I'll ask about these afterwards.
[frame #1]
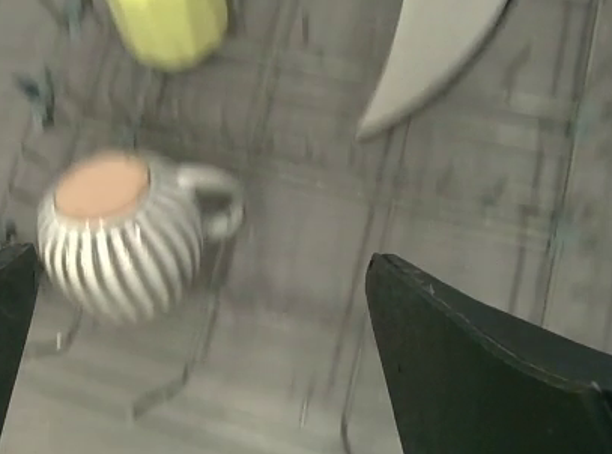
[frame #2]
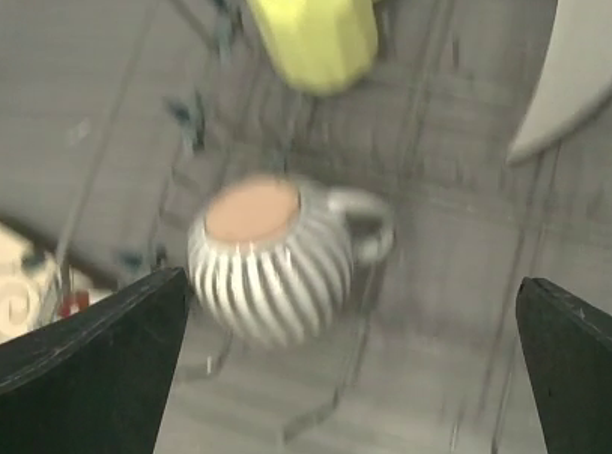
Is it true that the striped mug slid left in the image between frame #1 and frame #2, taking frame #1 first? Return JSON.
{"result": "no"}
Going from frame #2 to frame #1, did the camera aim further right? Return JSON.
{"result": "yes"}
